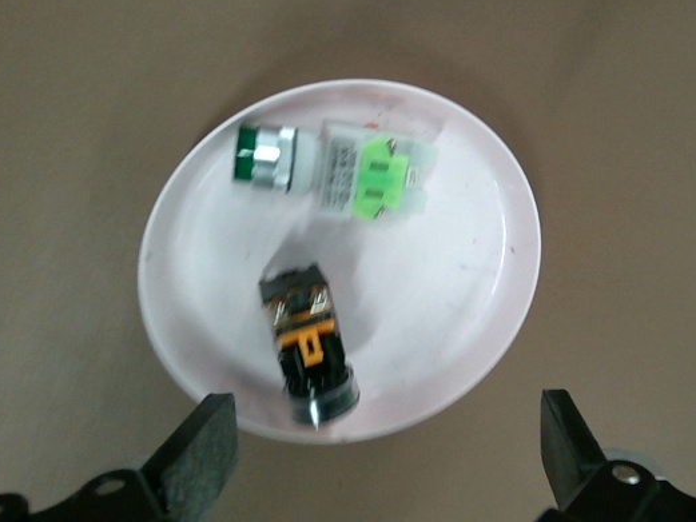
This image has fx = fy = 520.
Which of the pink plate and the orange switch is the camera farther from? -> The pink plate.
